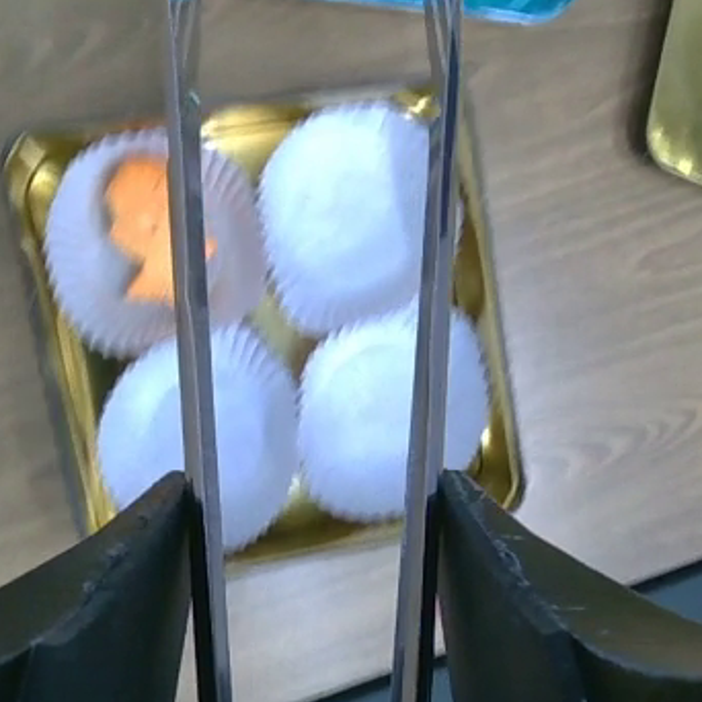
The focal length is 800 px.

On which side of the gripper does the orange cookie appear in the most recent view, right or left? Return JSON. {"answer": "left"}
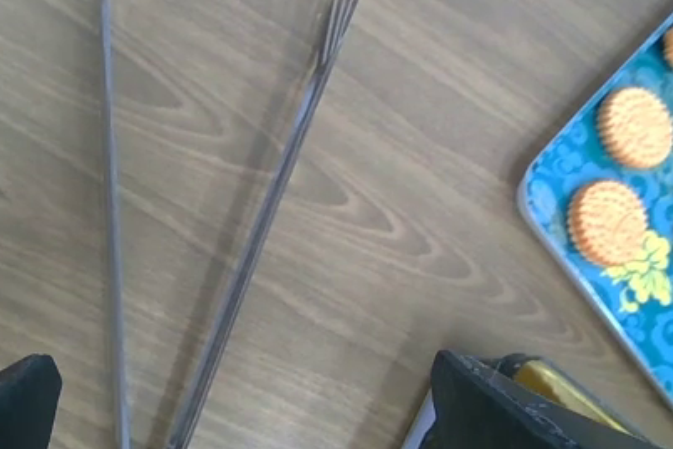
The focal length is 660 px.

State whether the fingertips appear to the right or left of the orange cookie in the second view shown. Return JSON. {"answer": "left"}
